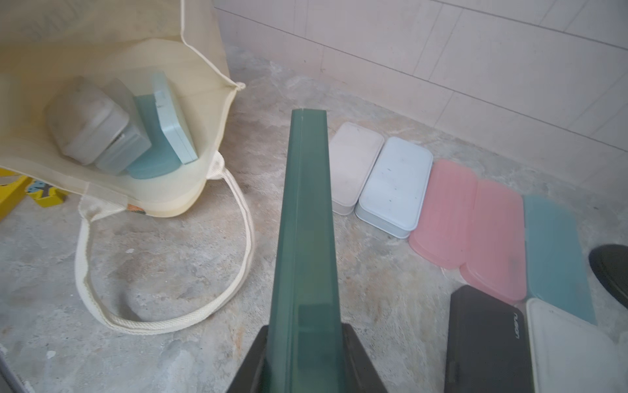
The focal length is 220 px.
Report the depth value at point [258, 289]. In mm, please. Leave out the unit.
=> 270
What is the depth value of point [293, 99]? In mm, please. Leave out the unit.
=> 547
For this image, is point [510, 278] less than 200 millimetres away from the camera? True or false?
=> False
